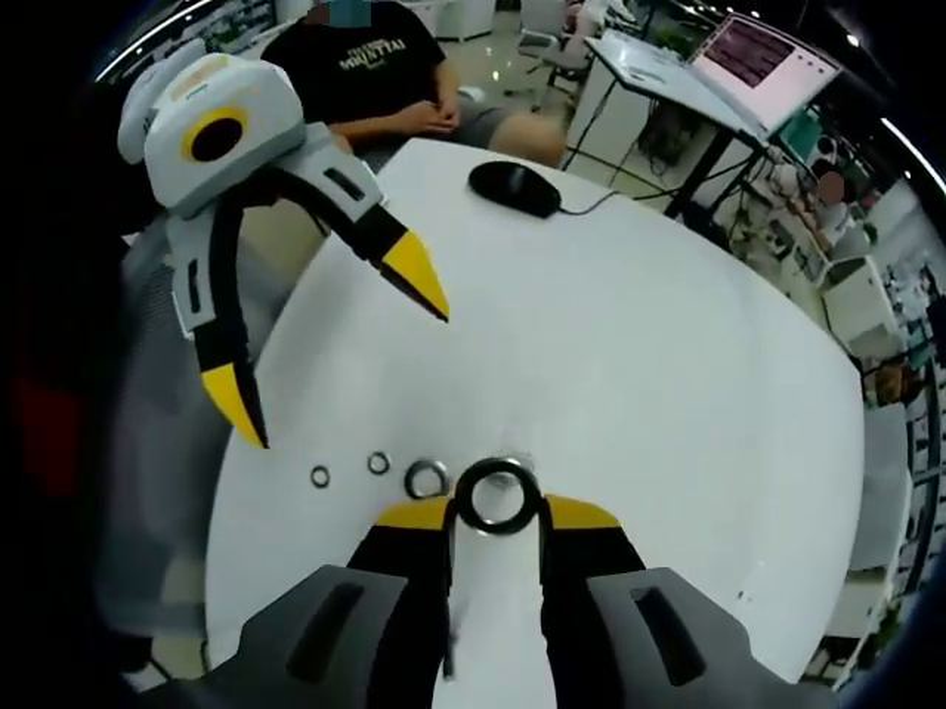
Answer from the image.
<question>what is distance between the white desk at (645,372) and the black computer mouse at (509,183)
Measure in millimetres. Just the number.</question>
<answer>247</answer>
